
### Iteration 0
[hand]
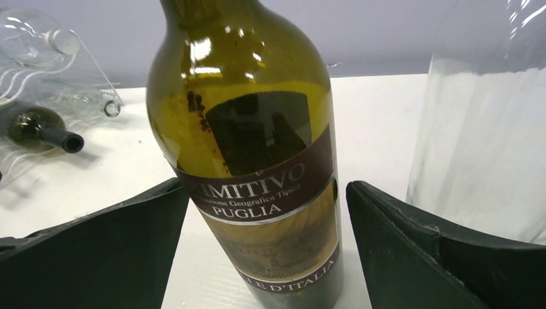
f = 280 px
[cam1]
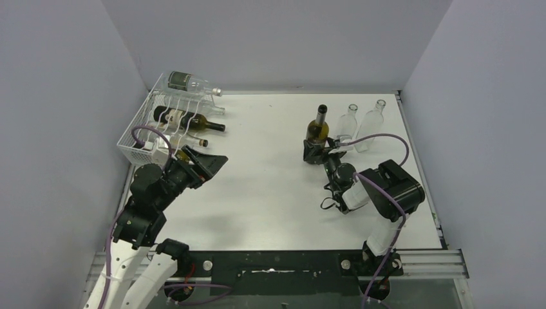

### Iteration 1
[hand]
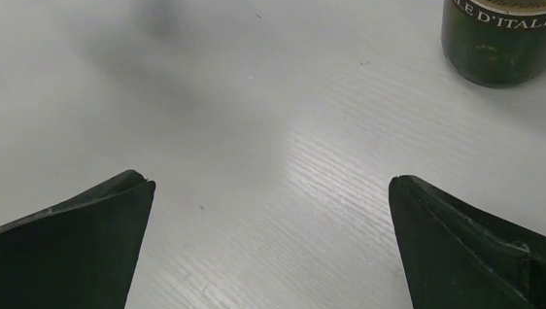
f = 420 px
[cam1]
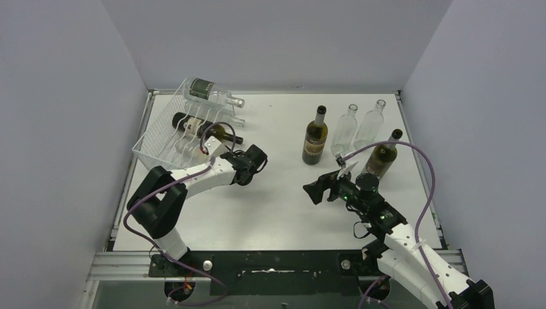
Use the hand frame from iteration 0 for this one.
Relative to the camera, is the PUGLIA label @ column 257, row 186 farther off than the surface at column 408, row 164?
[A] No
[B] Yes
[A] No
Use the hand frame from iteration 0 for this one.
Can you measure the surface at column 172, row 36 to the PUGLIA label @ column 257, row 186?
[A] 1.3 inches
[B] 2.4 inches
[B] 2.4 inches
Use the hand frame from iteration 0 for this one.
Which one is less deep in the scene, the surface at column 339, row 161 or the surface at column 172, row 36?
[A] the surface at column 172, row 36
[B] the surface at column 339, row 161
[A] the surface at column 172, row 36
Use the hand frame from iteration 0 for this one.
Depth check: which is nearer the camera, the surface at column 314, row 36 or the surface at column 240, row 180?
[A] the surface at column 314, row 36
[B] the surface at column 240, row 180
[B] the surface at column 240, row 180
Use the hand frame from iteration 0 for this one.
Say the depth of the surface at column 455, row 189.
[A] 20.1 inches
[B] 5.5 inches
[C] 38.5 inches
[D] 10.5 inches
[D] 10.5 inches
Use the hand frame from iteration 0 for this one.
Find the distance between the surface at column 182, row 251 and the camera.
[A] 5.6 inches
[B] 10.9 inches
[B] 10.9 inches
